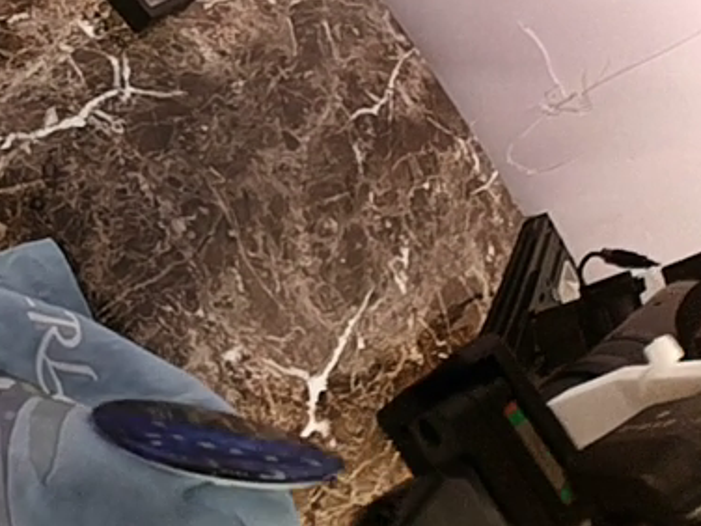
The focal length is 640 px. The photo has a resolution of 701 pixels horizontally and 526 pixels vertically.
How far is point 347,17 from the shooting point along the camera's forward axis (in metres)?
0.593

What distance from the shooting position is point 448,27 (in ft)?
2.356

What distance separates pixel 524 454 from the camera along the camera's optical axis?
0.455ft

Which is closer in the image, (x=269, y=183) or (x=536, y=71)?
(x=269, y=183)

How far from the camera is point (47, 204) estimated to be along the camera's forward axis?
0.976ft

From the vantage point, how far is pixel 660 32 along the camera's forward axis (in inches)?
24.33

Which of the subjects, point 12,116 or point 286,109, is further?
point 286,109

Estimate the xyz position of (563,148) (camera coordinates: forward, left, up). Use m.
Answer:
(0.737, -0.259, 0.134)

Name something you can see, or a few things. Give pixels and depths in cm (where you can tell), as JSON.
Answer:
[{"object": "marble table", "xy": [282, 150], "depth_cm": 45.0}, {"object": "brooch", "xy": [217, 444]}]

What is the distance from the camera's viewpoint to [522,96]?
0.726 m

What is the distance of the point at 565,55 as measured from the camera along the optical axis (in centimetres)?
67.8

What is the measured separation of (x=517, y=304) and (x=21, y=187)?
1.647 ft

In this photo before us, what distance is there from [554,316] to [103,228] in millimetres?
447

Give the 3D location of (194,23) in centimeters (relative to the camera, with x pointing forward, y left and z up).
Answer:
(42.6, 10.8, 17.1)

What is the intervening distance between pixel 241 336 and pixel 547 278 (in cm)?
44.8

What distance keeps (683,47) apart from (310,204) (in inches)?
18.47

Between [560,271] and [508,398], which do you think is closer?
[508,398]

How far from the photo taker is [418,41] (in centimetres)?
74.2
